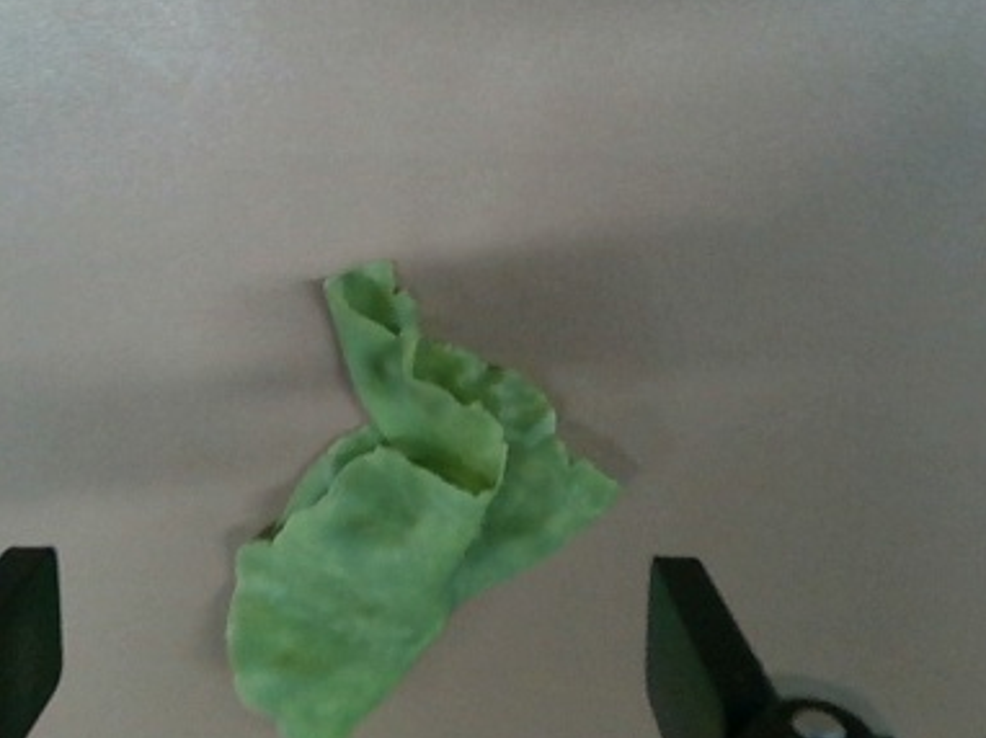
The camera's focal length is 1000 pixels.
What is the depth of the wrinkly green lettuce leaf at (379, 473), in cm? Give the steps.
Real size ~ 9.7 cm
Endpoints: (228, 610), (498, 366)
Size in pixels = sqrt((498 - 228)**2 + (610 - 366)**2) = 364 px
Distance from the camera = focal length * real size / size in pixels = 1000 * 9.7 / 364 = 26.6 cm
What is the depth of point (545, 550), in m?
0.262
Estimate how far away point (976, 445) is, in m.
0.266
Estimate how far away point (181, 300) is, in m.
0.250
